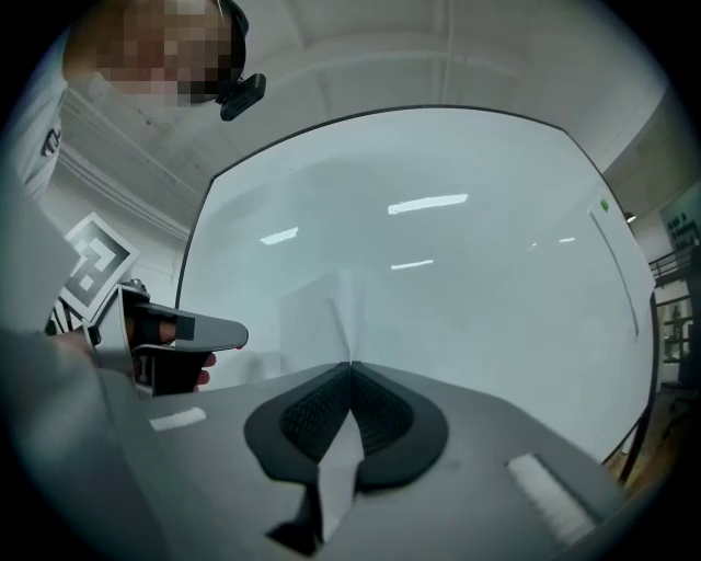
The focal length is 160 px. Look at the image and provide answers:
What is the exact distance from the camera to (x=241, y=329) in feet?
0.50

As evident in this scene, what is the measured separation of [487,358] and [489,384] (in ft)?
0.09

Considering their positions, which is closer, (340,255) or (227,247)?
(340,255)

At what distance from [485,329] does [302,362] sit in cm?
20.4

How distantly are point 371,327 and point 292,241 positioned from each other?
160mm

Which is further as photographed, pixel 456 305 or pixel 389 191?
pixel 389 191

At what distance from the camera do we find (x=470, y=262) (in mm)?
167

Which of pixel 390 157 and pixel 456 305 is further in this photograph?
pixel 390 157

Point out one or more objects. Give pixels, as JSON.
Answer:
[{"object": "sheet", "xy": [319, 319]}]

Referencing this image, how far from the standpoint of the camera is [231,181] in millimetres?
329

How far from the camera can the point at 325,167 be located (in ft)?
0.84

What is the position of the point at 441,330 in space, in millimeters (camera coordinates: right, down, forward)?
(96, 54, 158)

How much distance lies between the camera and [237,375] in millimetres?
195

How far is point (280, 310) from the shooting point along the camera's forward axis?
0.20 metres

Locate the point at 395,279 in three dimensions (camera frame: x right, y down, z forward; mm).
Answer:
(50, 1, 182)

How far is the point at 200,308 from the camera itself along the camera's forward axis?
0.798 ft

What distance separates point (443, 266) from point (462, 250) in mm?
34

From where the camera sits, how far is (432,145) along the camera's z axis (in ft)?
0.73
